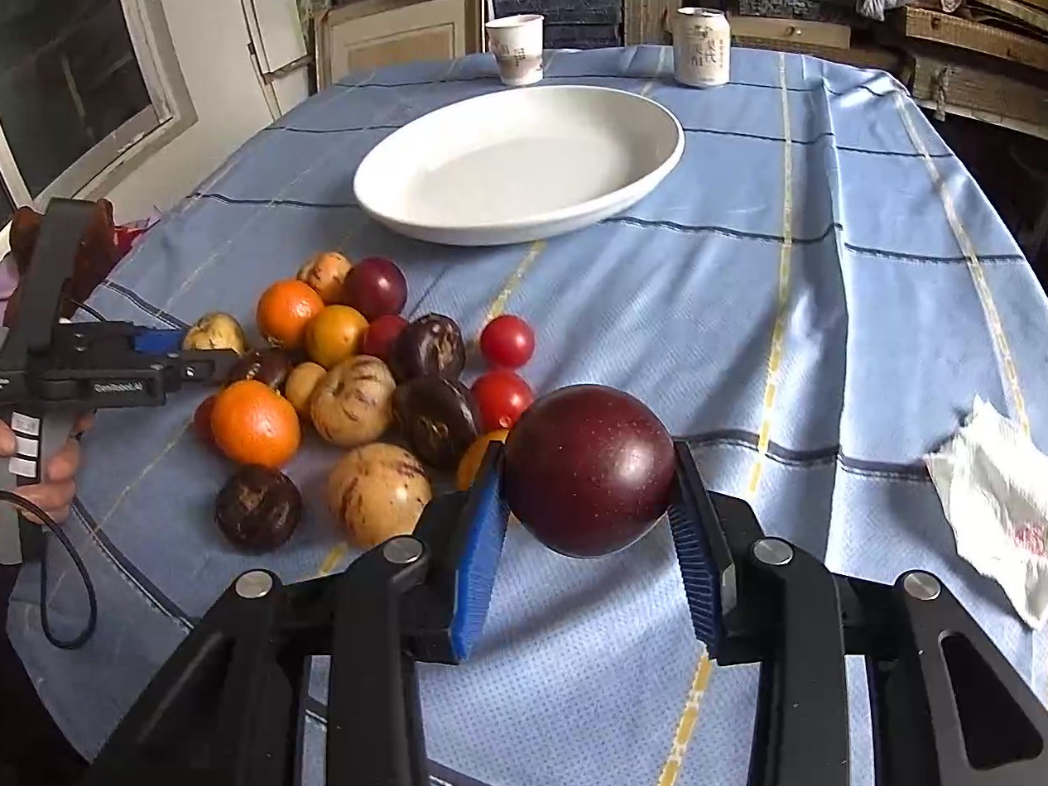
To pass between the paper cup seen at x=515, y=49 and the can seen at x=701, y=46 without going around either, which side of the can seen at x=701, y=46 should the fingers skim past, right or left?
Answer:
Left
Scanning the photo bottom row first and moving up, which gets encountered earlier, the paper cup seen at x=515, y=49 or the dark red round fruit seen at x=589, y=483?
Answer:
The dark red round fruit
Which side should I shove the can seen at x=701, y=46 from, right or left, so it slides out of the frame across the more distant side edge?
Answer:
Right
Lowering the maximum range of a depth filter until one of the dark red round fruit seen at x=589, y=483 or the paper cup seen at x=515, y=49 is dropped, which goes first?
Answer:
The paper cup
A time-of-flight sensor at the camera times light round trips. Which gives the shorter round trip: the dark red round fruit seen at x=589, y=483 or the can seen at x=701, y=46?
Answer:
The dark red round fruit
